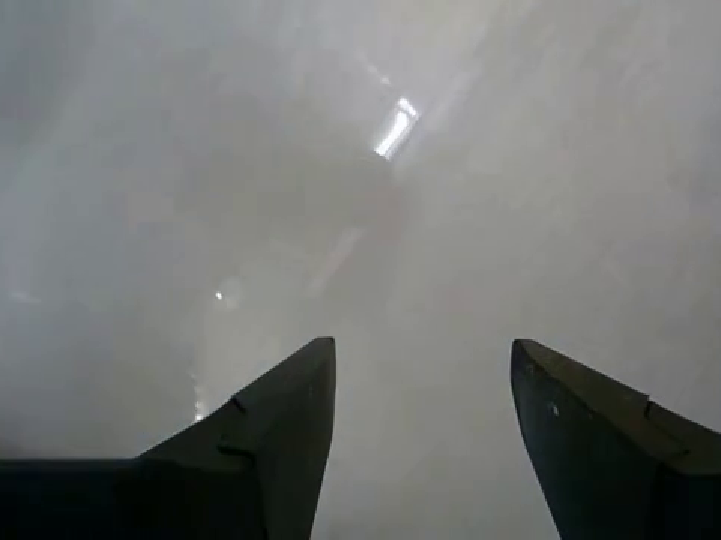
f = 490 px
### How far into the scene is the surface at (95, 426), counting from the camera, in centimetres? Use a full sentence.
In camera coordinates, the surface at (95, 426) has a depth of 24.6 cm.

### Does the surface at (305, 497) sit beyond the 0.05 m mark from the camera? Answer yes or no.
yes

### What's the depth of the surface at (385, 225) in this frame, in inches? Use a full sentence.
The camera sees the surface at (385, 225) at a depth of 9.5 in.

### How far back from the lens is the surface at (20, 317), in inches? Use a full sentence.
The surface at (20, 317) appears at a camera distance of 8.9 in.

